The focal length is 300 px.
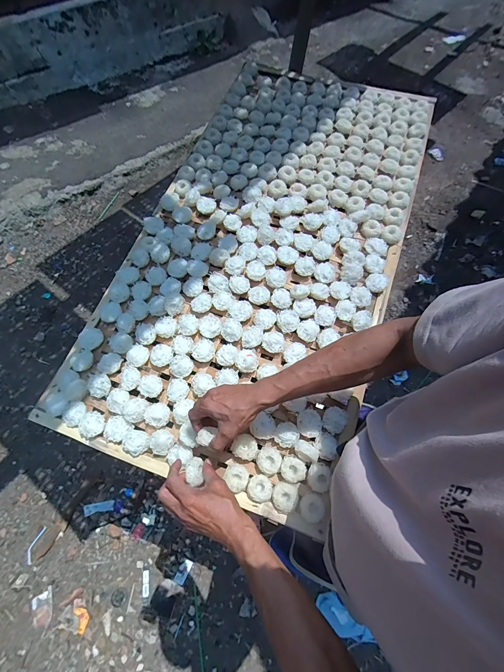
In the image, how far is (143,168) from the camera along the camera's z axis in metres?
1.72

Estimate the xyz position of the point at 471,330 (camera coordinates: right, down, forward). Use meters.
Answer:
(0.206, -0.005, 0.277)

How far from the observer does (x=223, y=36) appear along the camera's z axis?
1914 mm

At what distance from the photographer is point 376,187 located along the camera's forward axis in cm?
72.0

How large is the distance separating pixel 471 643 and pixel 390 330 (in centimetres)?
29.3

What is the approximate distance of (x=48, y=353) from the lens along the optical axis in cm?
135.2

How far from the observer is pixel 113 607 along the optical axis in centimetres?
101.1

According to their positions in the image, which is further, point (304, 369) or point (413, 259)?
point (413, 259)

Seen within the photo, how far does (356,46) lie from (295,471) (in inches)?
96.68

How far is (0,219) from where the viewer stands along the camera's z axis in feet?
4.88

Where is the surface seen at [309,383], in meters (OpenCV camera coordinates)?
(0.084, 0.070, 0.430)

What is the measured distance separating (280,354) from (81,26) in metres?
2.19

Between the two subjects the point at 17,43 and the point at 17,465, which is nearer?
the point at 17,465

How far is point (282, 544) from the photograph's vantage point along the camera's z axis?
0.76 metres

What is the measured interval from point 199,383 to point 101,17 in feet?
7.22

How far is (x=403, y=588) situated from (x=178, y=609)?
1.14 meters

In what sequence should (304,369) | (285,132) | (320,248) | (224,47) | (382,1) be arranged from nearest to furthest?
(304,369) < (320,248) < (285,132) < (382,1) < (224,47)

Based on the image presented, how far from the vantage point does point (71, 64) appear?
66.52 inches

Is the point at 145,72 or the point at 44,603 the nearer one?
the point at 44,603

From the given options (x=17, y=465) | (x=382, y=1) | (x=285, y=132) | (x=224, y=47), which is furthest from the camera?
(x=224, y=47)

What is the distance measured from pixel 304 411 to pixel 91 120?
2.08m

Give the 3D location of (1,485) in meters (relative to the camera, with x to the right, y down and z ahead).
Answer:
(-0.957, 0.570, 1.131)

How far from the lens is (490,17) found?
1.63 metres
